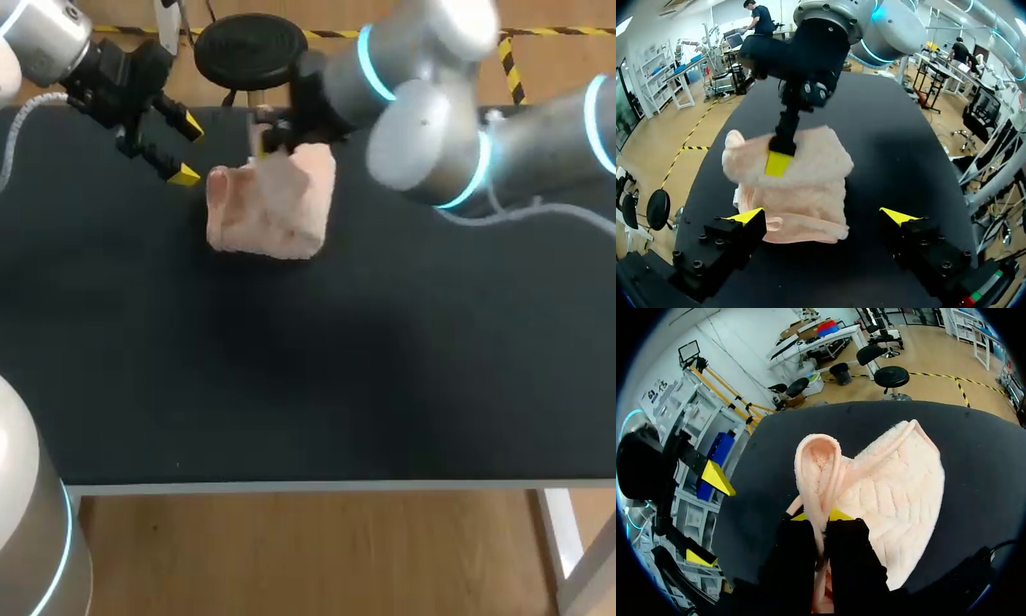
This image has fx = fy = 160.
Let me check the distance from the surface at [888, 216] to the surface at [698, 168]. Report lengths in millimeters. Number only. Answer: 1542
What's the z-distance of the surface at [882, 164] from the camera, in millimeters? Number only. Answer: 323
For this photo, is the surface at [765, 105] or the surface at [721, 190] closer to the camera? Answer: surface at [721, 190]
